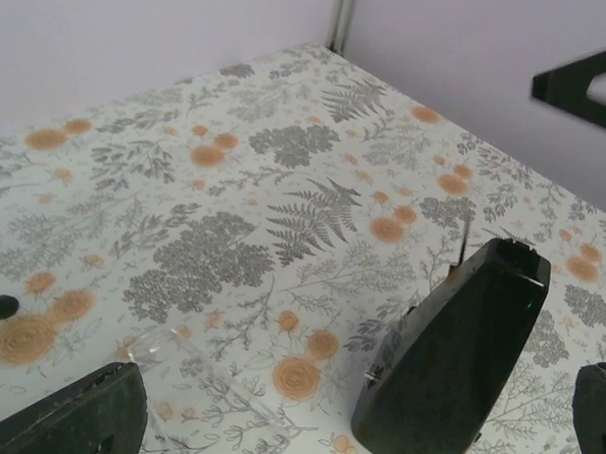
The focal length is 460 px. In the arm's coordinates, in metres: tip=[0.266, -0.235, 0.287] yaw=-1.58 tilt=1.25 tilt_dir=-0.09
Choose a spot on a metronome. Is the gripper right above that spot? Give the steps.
Metronome: at (438, 374)
Where the gripper would land: below the picture
Error right in the picture ~ 0.092 m
Error up in the picture ~ 0.105 m
Picture right, in the arm's axes = (cos(yaw), sin(yaw)) = (cos(-1.58), sin(-1.58)) = (-0.009, -1.000)
Picture up, in the arm's axes = (-sin(yaw), cos(yaw)) = (1.000, -0.009)
Move = error right * picture right + error up * picture up = 0.092 * (-0.009, -1.000) + 0.105 * (1.000, -0.009) = (0.104, -0.093) m
Goal = tip + move = (0.266, -0.235) + (0.104, -0.093) = (0.370, -0.328) m
Distance to move = sqrt(0.104**2 + (-0.093)**2) = 0.140 m
Lined up (within 0.02 m)? 0.140 >= 0.02, so no
